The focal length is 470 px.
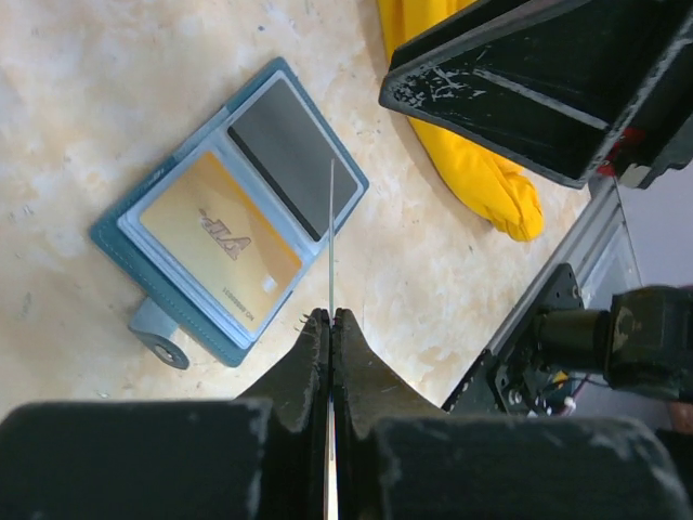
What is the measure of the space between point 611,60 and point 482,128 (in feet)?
0.148

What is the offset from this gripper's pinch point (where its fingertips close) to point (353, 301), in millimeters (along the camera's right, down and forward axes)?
(9, 9, 170)

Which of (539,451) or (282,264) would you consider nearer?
(539,451)

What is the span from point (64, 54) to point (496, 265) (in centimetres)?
37.5

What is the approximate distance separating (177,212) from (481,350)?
301 millimetres

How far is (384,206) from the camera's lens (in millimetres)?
345

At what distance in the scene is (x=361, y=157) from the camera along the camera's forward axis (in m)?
0.331

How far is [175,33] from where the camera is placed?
0.791ft

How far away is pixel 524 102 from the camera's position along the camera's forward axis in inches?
6.54

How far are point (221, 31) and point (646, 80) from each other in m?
0.213

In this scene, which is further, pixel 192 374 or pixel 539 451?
pixel 192 374

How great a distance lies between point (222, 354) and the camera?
24.6 cm

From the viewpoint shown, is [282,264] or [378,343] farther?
[378,343]

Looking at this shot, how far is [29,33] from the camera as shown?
0.196 meters

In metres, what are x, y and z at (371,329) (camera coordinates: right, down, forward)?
(0.018, 0.049, 0.330)

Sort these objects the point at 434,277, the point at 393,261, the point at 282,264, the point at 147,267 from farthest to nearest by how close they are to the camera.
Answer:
the point at 434,277 → the point at 393,261 → the point at 282,264 → the point at 147,267

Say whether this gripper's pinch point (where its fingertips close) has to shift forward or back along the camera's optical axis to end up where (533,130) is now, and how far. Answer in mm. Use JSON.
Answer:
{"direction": "forward", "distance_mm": 23}

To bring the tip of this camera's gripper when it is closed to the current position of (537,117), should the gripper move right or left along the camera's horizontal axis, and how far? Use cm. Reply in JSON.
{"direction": "right", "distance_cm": 7.3}

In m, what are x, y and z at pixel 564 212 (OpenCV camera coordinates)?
(0.256, -0.055, 0.555)

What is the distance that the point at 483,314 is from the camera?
42.7cm

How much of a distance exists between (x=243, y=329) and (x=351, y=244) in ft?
0.344

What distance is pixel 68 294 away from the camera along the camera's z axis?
20.2cm

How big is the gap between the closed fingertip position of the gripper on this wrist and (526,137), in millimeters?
99

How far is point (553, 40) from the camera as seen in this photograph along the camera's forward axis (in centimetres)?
15.1

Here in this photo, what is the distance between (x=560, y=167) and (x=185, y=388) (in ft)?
0.652

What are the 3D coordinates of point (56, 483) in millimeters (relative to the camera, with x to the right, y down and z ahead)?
(-19, 15, 30)

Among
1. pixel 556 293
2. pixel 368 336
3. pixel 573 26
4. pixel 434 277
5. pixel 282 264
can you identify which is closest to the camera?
pixel 573 26
